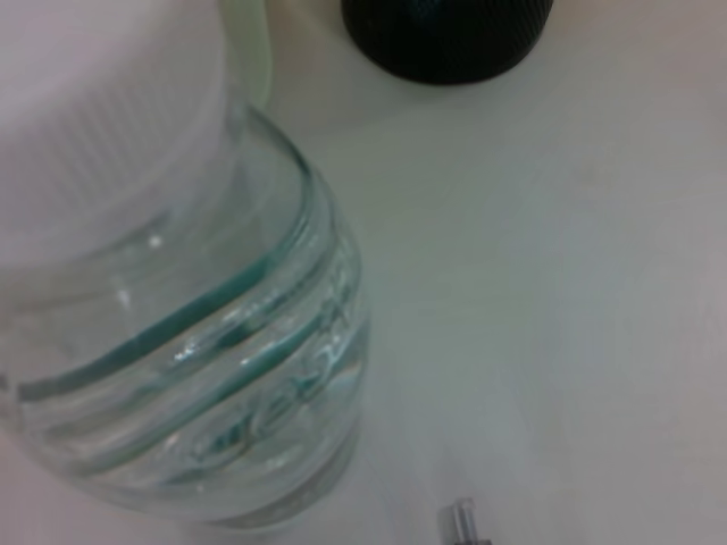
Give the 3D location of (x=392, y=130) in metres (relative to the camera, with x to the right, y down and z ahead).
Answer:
(0.013, -0.053, 0.249)

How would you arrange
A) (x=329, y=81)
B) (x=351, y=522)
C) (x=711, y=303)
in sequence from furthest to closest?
1. (x=329, y=81)
2. (x=711, y=303)
3. (x=351, y=522)

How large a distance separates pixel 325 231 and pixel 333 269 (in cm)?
1.4

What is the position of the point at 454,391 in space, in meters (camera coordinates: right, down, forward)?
(0.031, 0.036, 0.214)

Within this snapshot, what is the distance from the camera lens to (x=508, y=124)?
9.85 inches

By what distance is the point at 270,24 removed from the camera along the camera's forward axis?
0.871 feet

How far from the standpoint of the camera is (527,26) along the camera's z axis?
244 mm

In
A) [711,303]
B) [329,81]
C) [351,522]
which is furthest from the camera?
[329,81]

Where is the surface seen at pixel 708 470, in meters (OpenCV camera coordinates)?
(0.104, 0.058, 0.206)

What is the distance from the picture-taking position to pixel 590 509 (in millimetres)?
202

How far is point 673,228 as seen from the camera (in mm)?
235

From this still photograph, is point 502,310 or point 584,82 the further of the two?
point 584,82

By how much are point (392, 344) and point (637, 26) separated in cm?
15.9

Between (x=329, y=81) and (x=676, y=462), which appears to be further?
(x=329, y=81)

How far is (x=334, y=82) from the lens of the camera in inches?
10.08

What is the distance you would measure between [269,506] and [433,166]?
0.125 meters

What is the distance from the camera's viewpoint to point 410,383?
21.5 centimetres

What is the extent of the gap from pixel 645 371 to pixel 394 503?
88 mm

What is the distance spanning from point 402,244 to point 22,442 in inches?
5.18

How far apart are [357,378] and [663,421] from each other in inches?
3.69

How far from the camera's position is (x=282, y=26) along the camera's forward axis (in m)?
0.265

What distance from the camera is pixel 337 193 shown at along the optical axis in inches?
9.42

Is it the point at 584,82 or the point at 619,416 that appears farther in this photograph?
the point at 584,82
